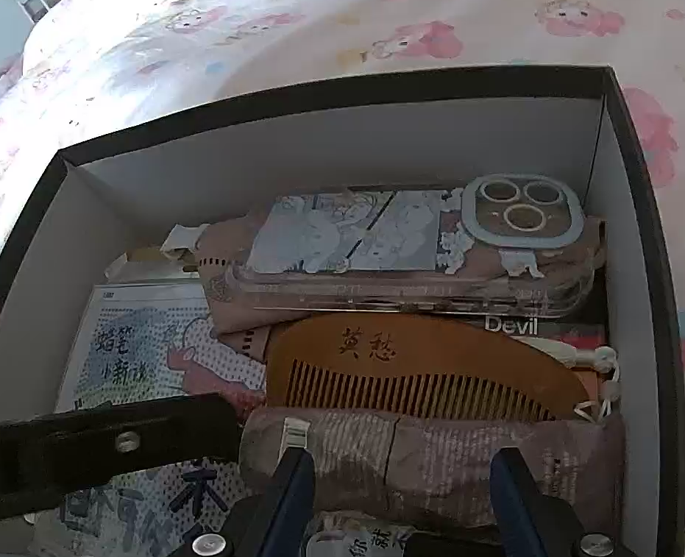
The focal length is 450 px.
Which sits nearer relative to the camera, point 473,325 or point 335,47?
point 473,325

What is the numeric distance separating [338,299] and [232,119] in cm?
9.7

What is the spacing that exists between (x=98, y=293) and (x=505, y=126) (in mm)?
243

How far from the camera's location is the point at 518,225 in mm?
171

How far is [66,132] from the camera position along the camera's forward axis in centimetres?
43.3

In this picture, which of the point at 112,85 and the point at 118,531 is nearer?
the point at 118,531

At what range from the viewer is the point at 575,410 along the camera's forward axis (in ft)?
0.431

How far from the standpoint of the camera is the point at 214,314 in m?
0.196

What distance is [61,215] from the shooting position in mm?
237

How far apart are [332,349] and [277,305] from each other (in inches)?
1.22

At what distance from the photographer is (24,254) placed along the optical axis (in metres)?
0.215

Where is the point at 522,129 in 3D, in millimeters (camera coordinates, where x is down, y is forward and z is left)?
(-64, 170, -72)

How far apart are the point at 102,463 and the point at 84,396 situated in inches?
5.81

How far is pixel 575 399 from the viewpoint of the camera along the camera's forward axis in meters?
0.134

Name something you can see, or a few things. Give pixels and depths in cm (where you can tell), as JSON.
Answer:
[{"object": "wooden comb", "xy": [422, 367], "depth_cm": 15.4}, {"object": "black-rimmed box", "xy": [334, 154], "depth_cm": 20.3}, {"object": "clear phone case", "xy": [407, 235]}]

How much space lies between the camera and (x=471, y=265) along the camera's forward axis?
0.166 metres

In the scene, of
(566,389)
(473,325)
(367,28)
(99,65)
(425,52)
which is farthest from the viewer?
(99,65)

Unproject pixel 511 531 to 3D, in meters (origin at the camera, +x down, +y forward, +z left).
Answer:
(0.053, 0.081, -0.035)
